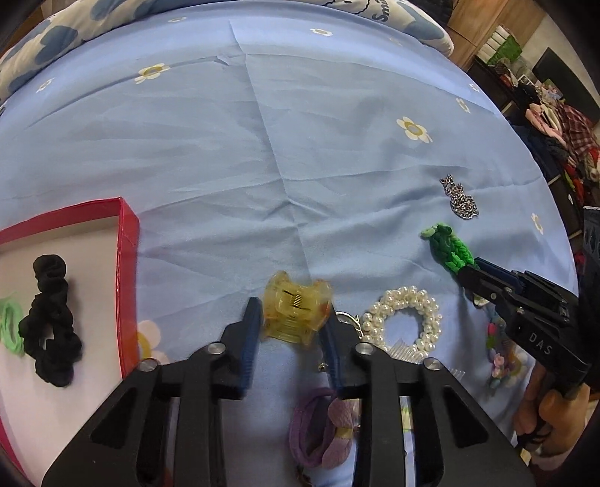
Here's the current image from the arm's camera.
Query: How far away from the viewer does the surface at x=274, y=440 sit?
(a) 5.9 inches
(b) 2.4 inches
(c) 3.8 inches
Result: c
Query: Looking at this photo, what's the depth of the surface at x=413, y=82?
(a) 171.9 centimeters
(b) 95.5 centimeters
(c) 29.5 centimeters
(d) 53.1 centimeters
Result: c
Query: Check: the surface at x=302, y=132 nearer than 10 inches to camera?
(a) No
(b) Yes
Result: b
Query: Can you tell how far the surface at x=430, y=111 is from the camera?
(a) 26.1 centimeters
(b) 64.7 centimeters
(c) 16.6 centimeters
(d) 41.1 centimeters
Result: a
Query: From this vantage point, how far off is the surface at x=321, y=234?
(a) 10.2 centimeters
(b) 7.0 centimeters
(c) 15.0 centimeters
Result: c
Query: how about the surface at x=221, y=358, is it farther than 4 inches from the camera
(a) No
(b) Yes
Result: a
